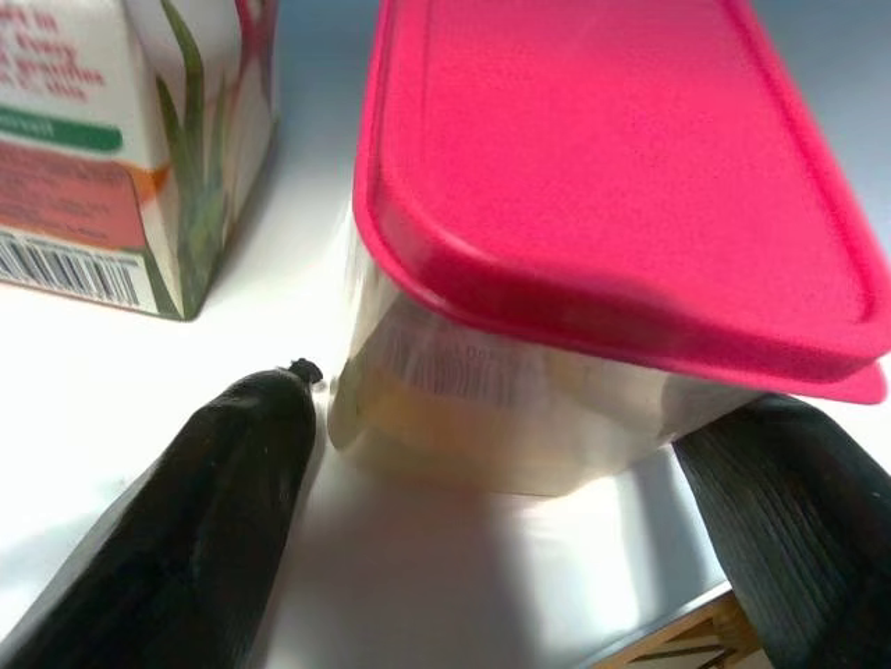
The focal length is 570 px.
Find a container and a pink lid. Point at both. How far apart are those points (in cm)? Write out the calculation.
Container: at (137, 105), depth ≈ 7.2 cm
Pink lid: at (604, 180), depth ≈ 6.4 cm
Offset in the image plane ≈ 5.8 cm
Depth offset = 7.2 − 6.4 = 0.8 cm
Straight-line distance = √(offset in the image plane² + depth offset²) = √(5.8² + 0.8²) = 5.9 cm
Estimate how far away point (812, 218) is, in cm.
6.6
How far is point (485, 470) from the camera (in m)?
0.098
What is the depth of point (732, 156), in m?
0.071
